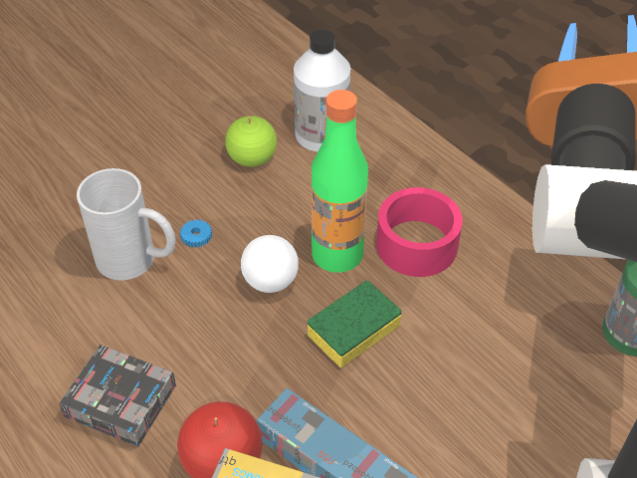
### Distance of the bottle at column 338, row 189 from camera < 200 cm?
[1] No
[2] Yes
2

### Depth reading at the ball at column 269, row 263?
[1] 54.9 cm
[2] 30.3 cm
[3] 99.5 cm
3

### From where the camera is, is the gear at column 197, row 238 the more distant one compared to the surface at column 241, row 39?
[1] Yes
[2] No
2

### So how far is the gear at column 197, row 238 from the surface at column 135, row 364?
[1] 19.3 cm
[2] 31.3 cm
1

### Using depth, how far is the ball at column 269, row 263 from the bottle at column 338, row 189?
[1] 21.6 cm
[2] 5.9 cm
[3] 11.3 cm
[4] 3.1 cm
3

### Which is farther away in this picture, the surface at column 227, row 136 or the surface at column 135, row 364?
[1] the surface at column 135, row 364
[2] the surface at column 227, row 136
2

### The surface at column 219, row 23 and the surface at column 394, row 324: which one is nearer to the camera?
[1] the surface at column 394, row 324
[2] the surface at column 219, row 23
1

### how far away is the box at column 117, row 394 from the camera in this shot
[1] 92.3 cm
[2] 288.8 cm
[3] 163.3 cm
1

